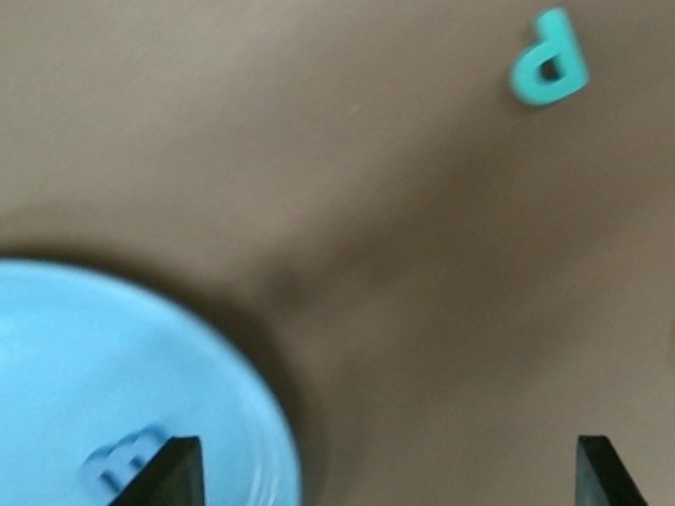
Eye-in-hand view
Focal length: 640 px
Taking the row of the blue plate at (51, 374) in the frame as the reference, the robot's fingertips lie below it.
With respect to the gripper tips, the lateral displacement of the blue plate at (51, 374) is 13.9 centimeters to the left.
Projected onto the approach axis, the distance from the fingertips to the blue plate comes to 8.2 centimeters.
